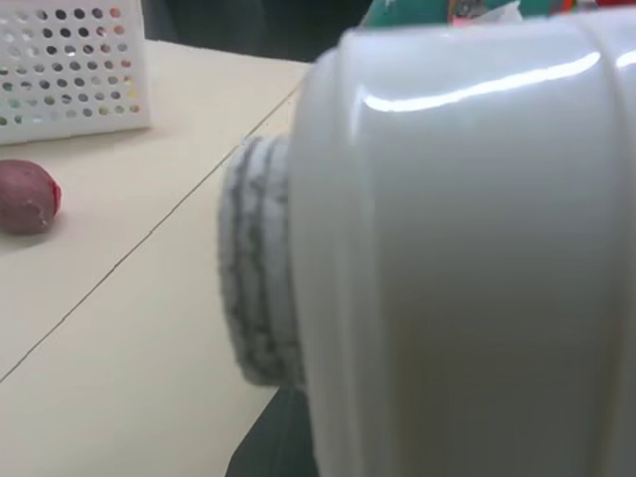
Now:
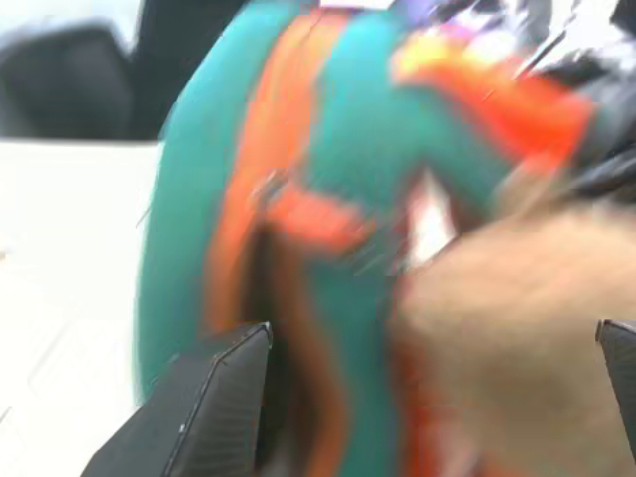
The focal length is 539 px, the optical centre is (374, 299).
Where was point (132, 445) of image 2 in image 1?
on the gripper
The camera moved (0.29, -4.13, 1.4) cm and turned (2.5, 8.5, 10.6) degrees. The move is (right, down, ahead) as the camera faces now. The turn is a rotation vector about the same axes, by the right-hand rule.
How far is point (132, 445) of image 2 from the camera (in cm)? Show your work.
Match in image 1: it moves with the camera, so can't triangulate
Depth by eye ≈ 6.3 cm
